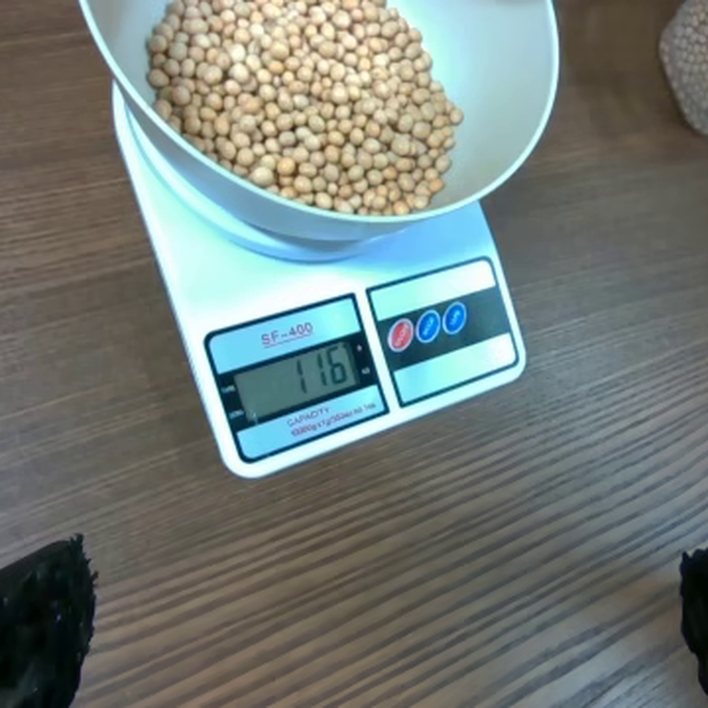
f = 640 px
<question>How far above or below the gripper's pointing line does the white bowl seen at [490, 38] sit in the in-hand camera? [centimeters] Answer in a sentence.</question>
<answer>It's 7.4 cm up.</answer>
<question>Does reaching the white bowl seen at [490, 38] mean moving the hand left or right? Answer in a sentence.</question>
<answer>I'd say right.</answer>
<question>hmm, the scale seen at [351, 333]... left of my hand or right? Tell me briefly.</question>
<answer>Left.</answer>
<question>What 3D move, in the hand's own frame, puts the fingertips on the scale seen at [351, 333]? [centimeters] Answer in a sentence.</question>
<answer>Move 2.3 cm left, 4.2 cm down and 18.4 cm forward.</answer>
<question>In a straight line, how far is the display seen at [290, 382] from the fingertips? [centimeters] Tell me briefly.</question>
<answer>My estimate: 18.0 cm.</answer>
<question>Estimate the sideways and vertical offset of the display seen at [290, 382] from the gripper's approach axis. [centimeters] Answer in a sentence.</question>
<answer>It's 4.7 cm left and 5.6 cm down.</answer>
